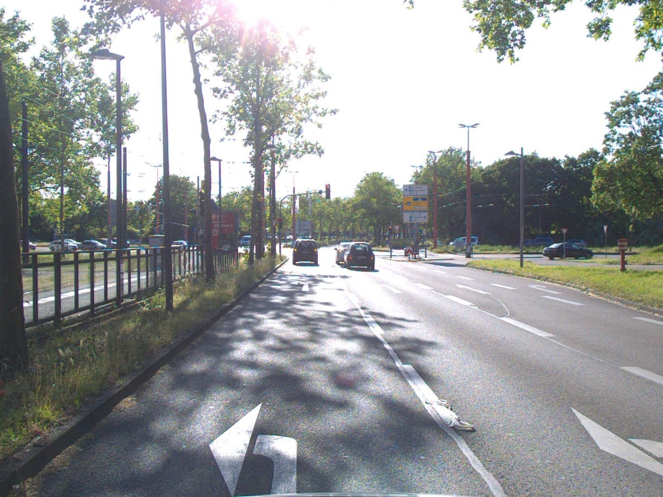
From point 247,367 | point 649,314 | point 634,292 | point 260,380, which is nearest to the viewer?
point 260,380

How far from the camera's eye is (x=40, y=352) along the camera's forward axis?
640 cm

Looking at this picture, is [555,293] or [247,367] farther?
[555,293]

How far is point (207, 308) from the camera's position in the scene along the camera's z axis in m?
13.1

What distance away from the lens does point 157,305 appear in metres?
11.4

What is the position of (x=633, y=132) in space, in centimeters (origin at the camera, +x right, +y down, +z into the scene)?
(2011, -735, 4448)

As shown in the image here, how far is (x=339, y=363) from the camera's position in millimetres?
8591

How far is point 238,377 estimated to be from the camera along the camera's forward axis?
24.8 feet

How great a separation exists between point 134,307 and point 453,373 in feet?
21.1

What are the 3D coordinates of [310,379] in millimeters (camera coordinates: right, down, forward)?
(-237, 1407, 7566)

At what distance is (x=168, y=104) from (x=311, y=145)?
122ft

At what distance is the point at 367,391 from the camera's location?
7.02 meters

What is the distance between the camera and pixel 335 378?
25.1ft

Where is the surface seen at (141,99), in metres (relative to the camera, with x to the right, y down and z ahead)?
(-13.84, -10.36, 48.58)

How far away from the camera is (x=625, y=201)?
139 ft

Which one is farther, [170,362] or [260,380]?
[170,362]

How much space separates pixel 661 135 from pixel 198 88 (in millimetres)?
33359

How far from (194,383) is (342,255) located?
38089 millimetres

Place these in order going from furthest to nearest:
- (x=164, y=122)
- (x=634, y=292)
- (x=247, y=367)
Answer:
(x=634, y=292), (x=164, y=122), (x=247, y=367)

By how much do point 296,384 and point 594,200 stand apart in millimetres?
42049

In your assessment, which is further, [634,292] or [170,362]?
[634,292]

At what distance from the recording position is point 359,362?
878 cm

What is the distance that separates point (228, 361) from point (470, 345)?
3943 millimetres
